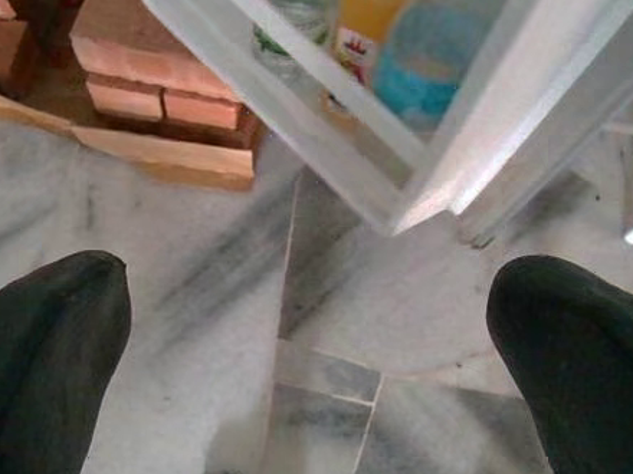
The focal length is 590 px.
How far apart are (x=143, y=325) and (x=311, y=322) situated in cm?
20.8

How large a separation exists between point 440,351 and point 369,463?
0.163 m

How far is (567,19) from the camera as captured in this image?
269 mm

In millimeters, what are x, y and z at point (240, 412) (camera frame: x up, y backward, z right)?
(-208, -684, -89)

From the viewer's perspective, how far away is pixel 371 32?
0.388m

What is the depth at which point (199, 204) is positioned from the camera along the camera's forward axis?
0.777m

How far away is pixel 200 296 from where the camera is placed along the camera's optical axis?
0.731 m

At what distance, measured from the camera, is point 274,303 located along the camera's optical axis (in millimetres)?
739

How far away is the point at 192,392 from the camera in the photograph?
2.252 ft

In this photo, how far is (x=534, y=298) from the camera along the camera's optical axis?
90 mm

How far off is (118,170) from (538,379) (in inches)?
30.07

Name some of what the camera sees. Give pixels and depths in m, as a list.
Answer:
- blue-capped bottle (430, 40): 0.356 m

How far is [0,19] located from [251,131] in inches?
15.07

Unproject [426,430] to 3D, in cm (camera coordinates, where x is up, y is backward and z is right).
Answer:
(-22.9, -70.2, 12.9)

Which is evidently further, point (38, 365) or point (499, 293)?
point (499, 293)

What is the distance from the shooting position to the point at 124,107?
722 millimetres

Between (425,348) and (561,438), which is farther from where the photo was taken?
(425,348)

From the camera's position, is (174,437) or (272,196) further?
(272,196)
